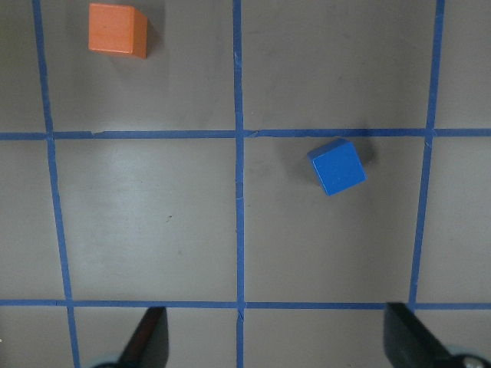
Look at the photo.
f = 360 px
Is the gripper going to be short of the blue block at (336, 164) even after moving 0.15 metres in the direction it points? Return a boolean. true
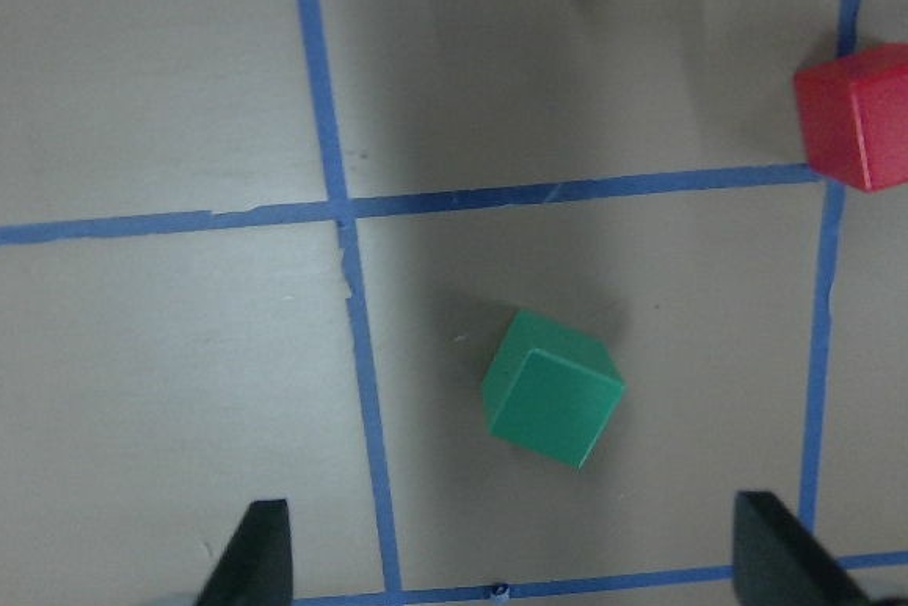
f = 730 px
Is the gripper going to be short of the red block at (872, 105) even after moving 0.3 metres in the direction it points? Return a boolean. false
